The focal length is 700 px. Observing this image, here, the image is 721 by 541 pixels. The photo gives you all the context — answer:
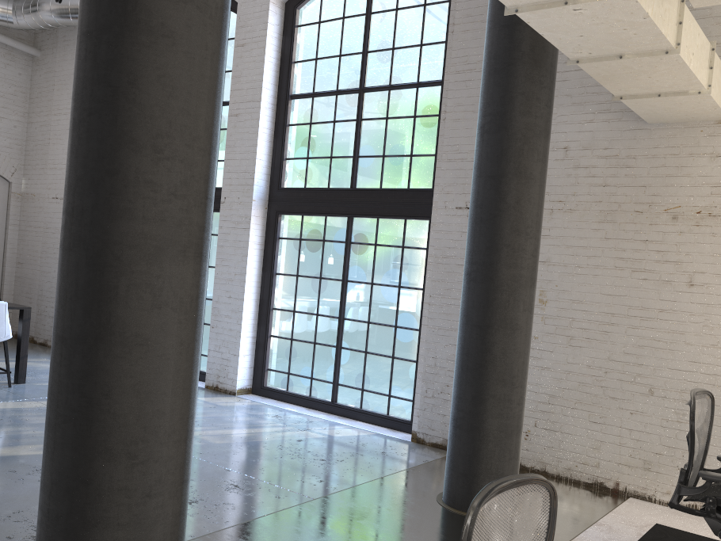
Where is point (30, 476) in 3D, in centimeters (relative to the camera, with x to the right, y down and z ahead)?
(-229, 143, 486)

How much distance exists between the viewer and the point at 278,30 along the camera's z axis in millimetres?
8450

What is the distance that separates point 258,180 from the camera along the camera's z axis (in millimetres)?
8370

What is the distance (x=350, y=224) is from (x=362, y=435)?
2.32m

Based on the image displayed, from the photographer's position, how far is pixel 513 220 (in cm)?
484

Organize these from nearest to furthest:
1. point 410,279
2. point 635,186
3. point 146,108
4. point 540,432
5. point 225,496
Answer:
point 146,108
point 225,496
point 635,186
point 540,432
point 410,279

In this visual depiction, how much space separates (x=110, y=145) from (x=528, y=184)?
3.20 metres

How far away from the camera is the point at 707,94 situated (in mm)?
4703

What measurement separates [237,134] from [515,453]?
5310 millimetres

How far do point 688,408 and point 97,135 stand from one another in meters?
4.78

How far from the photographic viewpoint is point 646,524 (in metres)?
4.96

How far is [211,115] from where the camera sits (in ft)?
8.37

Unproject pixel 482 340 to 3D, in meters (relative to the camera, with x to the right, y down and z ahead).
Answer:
(0.85, 0.49, 4.87)

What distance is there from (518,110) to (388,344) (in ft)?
10.9

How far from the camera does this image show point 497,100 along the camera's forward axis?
4.90 meters

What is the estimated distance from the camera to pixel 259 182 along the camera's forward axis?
330 inches

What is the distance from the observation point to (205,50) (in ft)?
8.16

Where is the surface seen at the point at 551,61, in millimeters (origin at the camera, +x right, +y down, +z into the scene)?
(1333, -1456, 4907)

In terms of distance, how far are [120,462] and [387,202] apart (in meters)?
5.38

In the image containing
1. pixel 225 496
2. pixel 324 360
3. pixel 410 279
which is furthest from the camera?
pixel 324 360

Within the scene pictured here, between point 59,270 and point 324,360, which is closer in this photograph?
point 59,270

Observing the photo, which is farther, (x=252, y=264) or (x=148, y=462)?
(x=252, y=264)

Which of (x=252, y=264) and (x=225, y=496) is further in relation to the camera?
(x=252, y=264)
